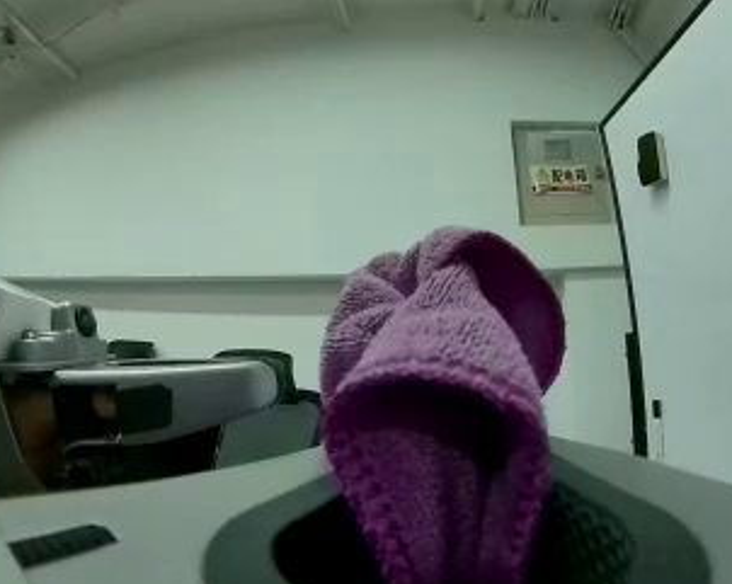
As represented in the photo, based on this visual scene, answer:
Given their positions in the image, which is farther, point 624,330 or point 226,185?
point 226,185

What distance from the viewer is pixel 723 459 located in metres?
0.40

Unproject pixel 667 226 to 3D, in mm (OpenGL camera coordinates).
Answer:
(593, 126, -556)

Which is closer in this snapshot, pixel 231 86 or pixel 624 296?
pixel 624 296

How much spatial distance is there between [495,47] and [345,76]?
844mm

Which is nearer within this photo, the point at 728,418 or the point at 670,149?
the point at 728,418

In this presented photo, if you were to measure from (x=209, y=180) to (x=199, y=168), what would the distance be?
0.371 feet

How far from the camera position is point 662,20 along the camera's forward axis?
1.19 m

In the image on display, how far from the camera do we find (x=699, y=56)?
0.41 metres

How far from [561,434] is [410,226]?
3.633 feet

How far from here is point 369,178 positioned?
5.456ft

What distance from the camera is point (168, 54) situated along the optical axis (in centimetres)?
219.6

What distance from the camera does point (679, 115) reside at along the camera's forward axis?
0.49 metres

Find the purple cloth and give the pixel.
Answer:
[437,379]

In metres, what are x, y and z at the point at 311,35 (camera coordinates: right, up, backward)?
(-0.399, 1.503, -1.936)

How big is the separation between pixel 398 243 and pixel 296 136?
0.79m

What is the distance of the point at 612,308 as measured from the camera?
1.35 metres

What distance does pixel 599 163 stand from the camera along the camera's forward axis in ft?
4.73
